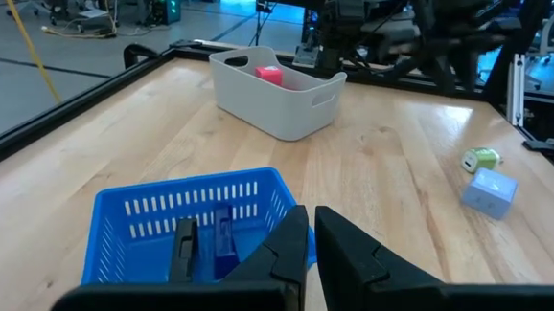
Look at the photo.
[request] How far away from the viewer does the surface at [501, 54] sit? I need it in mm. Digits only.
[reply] 645
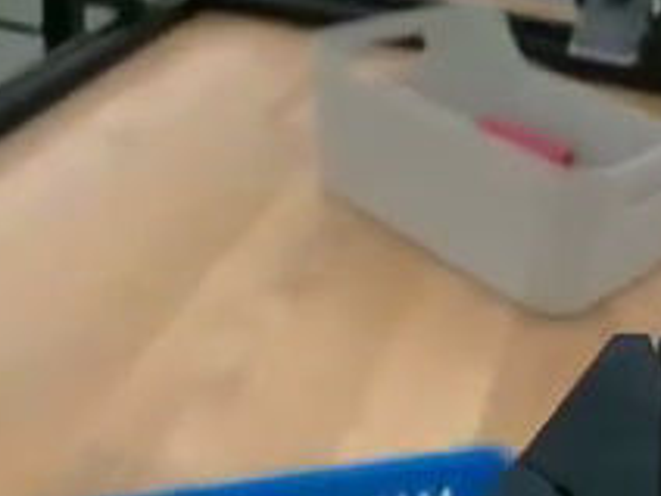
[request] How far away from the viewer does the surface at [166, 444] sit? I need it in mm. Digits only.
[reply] 403
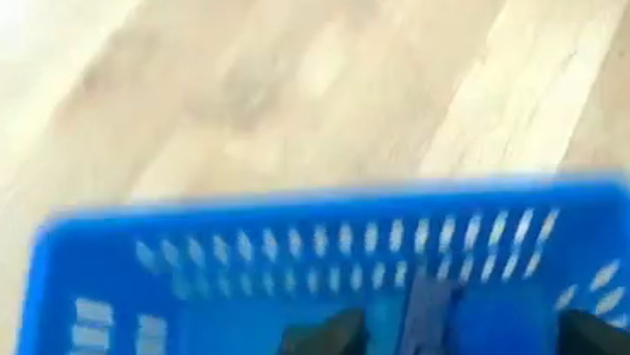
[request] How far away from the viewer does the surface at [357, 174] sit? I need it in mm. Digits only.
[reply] 207
